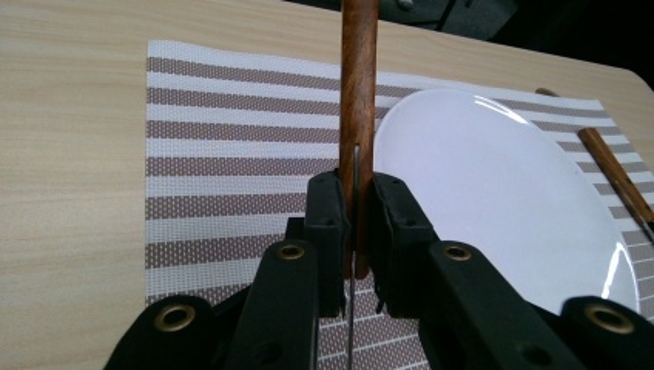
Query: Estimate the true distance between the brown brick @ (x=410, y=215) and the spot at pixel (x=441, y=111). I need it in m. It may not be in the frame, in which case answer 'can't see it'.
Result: can't see it
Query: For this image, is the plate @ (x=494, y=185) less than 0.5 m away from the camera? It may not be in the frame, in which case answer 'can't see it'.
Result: Yes
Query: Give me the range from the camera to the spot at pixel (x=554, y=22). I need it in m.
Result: Approx. 1.260 m
